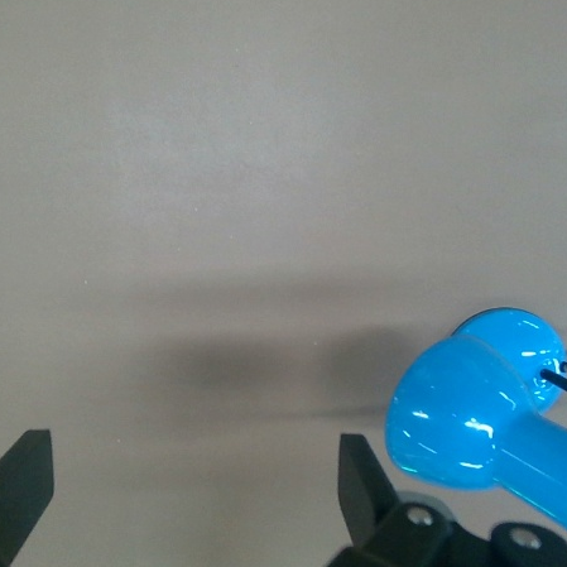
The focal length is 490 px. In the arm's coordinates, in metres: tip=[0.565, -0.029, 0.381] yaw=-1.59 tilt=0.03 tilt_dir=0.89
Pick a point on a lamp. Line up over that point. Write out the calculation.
Lamp: at (466, 427)
Spot straight below the gripper: (228, 285)
Error right in the image: about 0.158 m
Error up in the image: about -0.062 m
Image right, in the arm's axes = (cos(yaw), sin(yaw)) = (cos(-1.59), sin(-1.59)) = (-0.019, -1.000)
Image up, in the arm's axes = (-sin(yaw), cos(yaw)) = (1.000, -0.019)
Move = error right * image right + error up * image up = 0.158 * (-0.019, -1.000) + (-0.062) * (1.000, -0.019) = (-0.065, -0.157) m
Goal = tip + move = (0.565, -0.029) + (-0.065, -0.157) = (0.500, -0.186) m
Distance to move = sqrt((-0.065)^2 + (-0.157)^2) = 0.170 m
Lined up before moving (within 0.02 m)? 0.170 >= 0.02, so no
